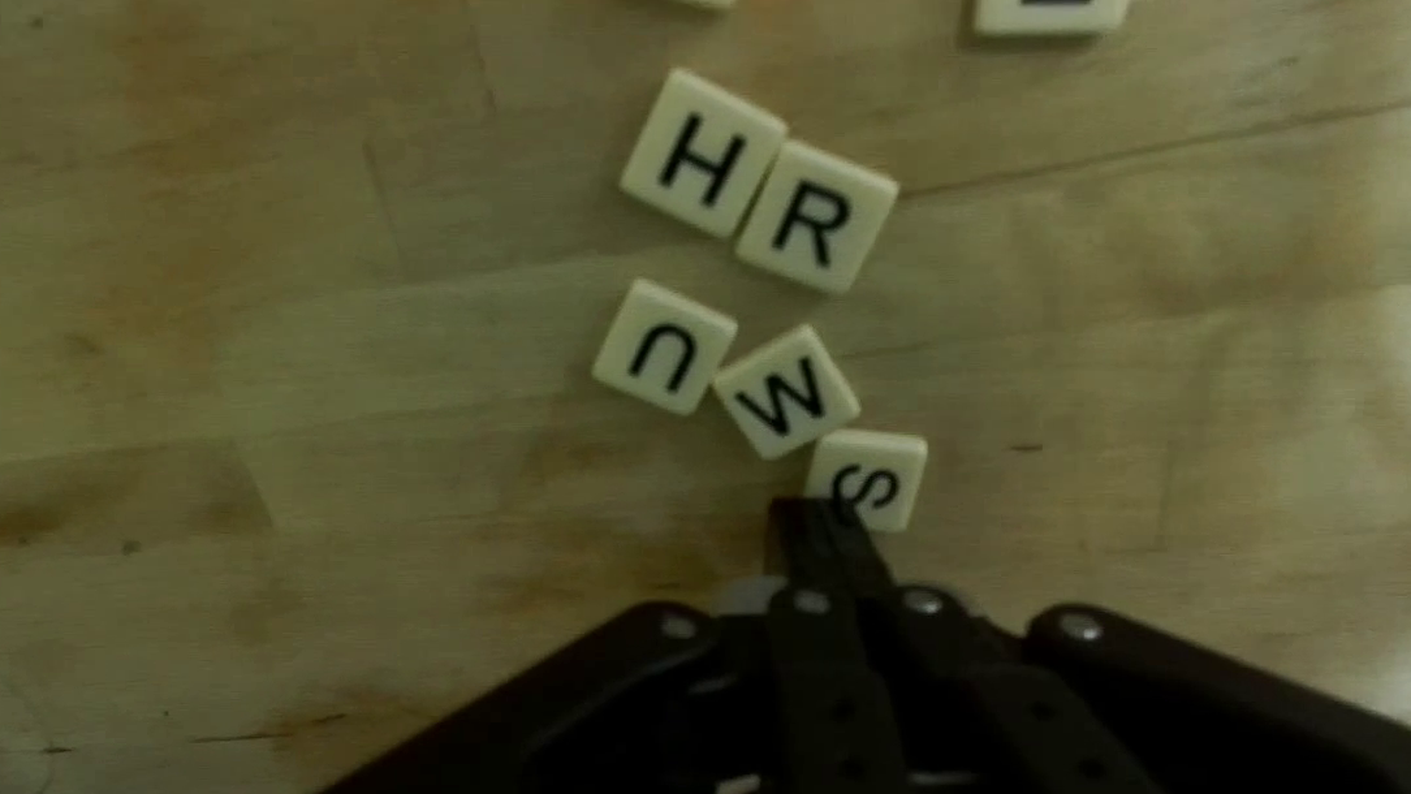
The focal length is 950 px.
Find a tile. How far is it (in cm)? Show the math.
Pixel: (825, 197)
Endpoints: (791, 278), (843, 160)
Size in pixels = sqrt((843 - 791)**2 + (278 - 160)**2) = 129 px
Real size ~ 1.9 cm
Distance = focal length * real size / size in pixels = 950 * 1.9 / 129 = 14.0 cm
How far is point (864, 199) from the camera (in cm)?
14.0
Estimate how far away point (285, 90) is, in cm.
14.4
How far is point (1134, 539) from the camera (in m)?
0.173
